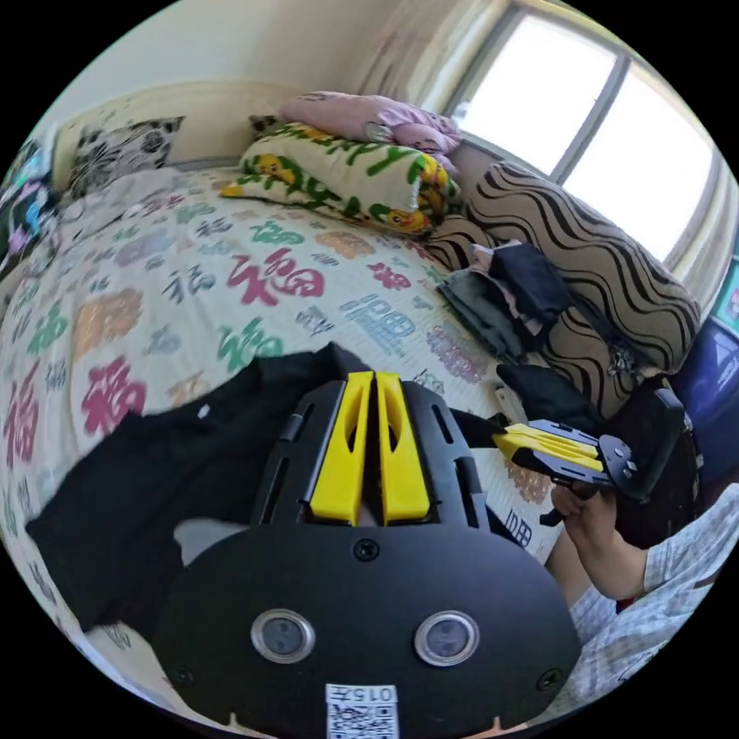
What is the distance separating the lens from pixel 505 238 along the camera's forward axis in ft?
2.305

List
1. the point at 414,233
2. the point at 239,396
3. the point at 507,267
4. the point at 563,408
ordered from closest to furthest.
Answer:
1. the point at 239,396
2. the point at 563,408
3. the point at 507,267
4. the point at 414,233

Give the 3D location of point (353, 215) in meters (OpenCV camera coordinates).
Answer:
(-0.064, -0.602, 0.789)

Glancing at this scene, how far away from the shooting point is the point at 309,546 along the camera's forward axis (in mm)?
46

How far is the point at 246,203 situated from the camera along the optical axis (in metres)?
0.665

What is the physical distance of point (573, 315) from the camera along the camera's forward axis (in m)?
0.619

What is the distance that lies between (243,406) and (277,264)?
370 millimetres

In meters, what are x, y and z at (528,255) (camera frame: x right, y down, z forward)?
(0.458, -0.328, 0.524)

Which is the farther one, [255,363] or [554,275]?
[554,275]

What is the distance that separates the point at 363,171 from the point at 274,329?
679 mm

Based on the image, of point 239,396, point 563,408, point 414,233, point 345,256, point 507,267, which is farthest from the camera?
point 414,233

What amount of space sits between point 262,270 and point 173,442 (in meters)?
0.400

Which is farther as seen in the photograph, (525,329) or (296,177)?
(296,177)

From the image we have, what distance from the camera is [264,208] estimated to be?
0.674 meters

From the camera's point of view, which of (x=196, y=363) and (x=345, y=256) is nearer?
(x=196, y=363)

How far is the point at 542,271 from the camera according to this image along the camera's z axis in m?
0.512

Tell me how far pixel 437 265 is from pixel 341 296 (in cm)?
52.6

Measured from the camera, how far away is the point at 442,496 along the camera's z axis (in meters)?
0.062

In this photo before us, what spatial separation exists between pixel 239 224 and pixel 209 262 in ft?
0.770

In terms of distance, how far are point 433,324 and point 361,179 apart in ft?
1.928

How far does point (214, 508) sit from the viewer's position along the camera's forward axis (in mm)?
209

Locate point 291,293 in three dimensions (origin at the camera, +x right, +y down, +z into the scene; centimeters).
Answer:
(-16.5, -15.8, 45.5)

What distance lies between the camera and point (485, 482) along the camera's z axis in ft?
1.158
